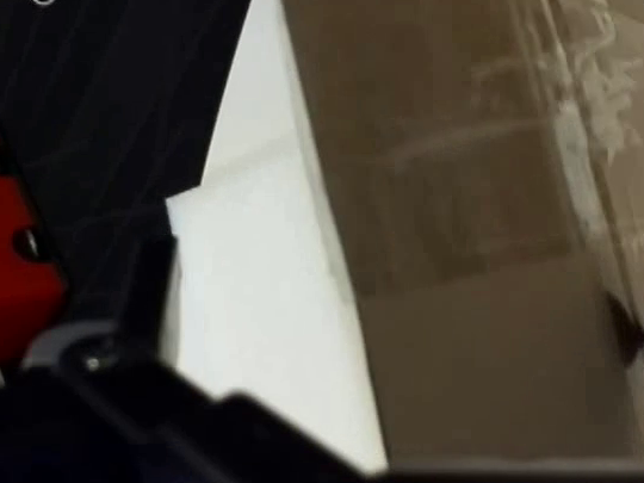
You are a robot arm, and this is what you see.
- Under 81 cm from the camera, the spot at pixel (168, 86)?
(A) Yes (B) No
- B
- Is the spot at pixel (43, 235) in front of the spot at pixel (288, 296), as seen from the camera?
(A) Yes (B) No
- B
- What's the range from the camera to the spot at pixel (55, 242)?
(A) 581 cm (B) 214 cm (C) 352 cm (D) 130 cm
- B
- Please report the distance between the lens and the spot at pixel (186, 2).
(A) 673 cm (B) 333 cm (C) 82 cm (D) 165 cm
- D
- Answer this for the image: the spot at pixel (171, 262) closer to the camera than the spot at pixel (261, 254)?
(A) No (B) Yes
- B
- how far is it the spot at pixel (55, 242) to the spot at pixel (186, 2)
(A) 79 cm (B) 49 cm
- A
